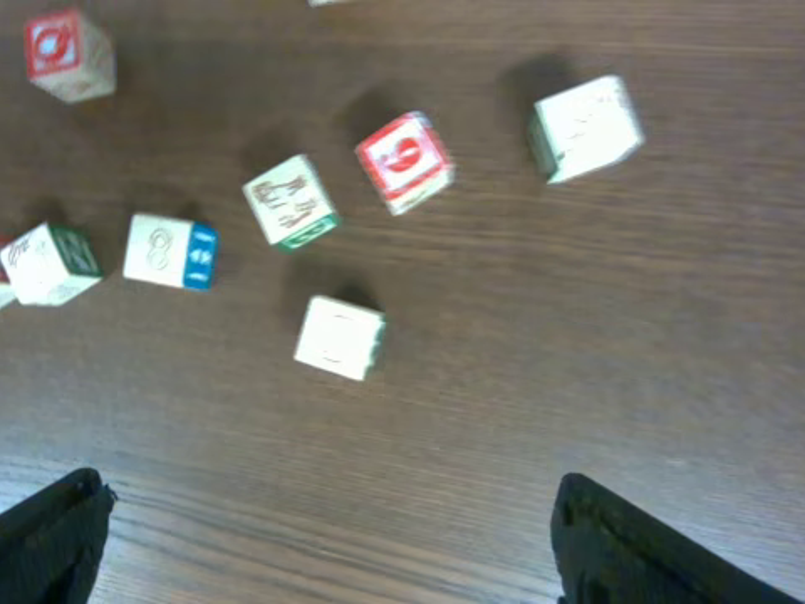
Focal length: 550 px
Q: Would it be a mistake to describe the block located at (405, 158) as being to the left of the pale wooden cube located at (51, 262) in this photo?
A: Yes
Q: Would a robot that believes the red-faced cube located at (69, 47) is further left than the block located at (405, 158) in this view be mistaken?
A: No
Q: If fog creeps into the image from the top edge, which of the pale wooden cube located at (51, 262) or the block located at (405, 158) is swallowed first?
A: The block
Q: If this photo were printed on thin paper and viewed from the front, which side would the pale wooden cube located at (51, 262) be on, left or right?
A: Left
